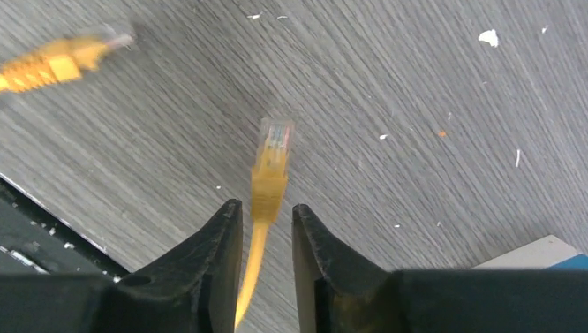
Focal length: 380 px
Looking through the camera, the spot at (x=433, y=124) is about 18.0 centimeters away.
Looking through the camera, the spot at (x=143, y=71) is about 14.2 centimeters away.
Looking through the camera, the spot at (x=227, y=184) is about 16.7 centimeters away.
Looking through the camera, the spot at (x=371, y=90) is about 16.6 centimeters away.
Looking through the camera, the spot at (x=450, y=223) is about 20.3 centimeters away.
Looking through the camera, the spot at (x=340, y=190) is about 18.1 centimeters away.
